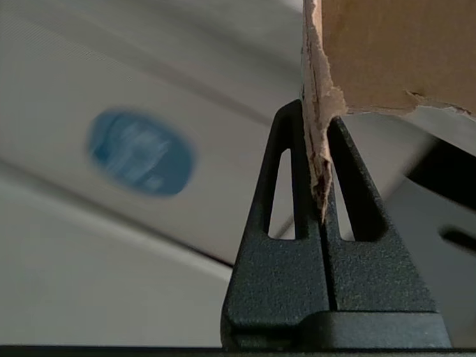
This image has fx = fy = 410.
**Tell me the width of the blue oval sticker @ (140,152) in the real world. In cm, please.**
9.4 centimeters

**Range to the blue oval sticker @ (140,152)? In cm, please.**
36.5 centimeters

